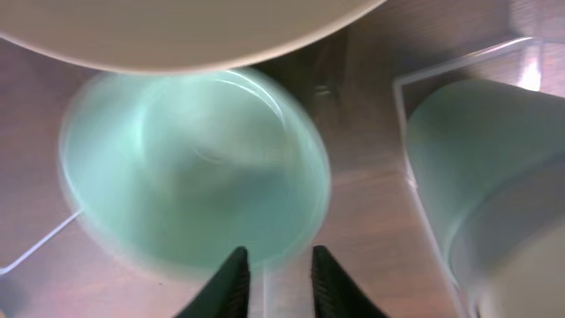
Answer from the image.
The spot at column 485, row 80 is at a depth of 6.1 inches.
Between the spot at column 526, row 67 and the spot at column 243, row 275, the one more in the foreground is the spot at column 243, row 275.
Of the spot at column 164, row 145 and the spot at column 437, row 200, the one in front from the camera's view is the spot at column 437, row 200.
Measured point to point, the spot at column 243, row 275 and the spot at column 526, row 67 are 7.1 inches apart.
